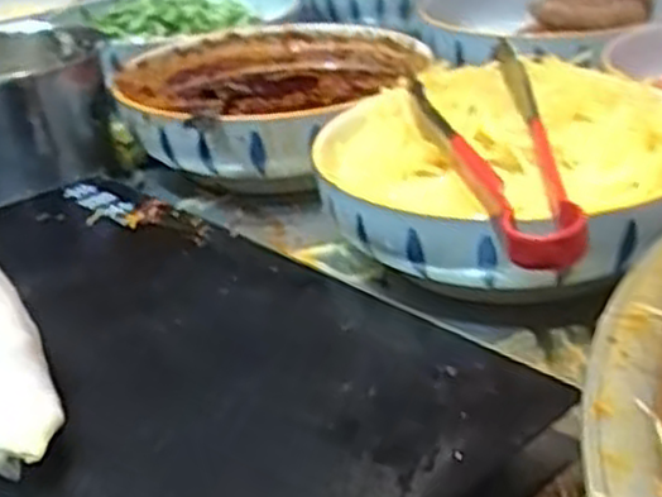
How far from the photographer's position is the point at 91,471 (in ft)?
1.21

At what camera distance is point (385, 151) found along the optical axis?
571mm

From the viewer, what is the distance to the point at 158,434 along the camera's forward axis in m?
0.39

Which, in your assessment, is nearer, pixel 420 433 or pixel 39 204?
pixel 420 433

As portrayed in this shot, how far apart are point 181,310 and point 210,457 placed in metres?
0.12

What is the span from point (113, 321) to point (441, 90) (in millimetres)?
248

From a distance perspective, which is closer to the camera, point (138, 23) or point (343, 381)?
point (343, 381)

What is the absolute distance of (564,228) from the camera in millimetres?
388

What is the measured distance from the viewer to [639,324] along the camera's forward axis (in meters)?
0.37

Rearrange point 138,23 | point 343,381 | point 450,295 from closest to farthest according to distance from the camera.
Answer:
point 343,381
point 450,295
point 138,23

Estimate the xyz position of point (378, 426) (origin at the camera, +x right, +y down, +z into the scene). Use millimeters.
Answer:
(19, 72, 381)

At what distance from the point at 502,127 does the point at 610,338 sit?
214 mm

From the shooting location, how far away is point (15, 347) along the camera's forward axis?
394 millimetres

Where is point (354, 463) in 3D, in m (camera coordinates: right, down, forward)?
(0.009, 0.082, 0.362)

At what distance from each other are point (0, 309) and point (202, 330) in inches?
3.73

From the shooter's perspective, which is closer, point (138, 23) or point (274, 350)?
point (274, 350)

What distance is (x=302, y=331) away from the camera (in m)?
0.45

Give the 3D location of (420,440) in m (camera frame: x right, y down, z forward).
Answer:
(0.035, 0.075, 0.367)

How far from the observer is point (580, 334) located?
47.2 centimetres

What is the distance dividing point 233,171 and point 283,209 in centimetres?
4.1

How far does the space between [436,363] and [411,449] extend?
0.06 meters

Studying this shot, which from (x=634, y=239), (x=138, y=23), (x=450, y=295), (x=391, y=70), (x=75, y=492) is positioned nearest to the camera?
(x=75, y=492)

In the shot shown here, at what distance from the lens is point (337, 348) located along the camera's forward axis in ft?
1.44
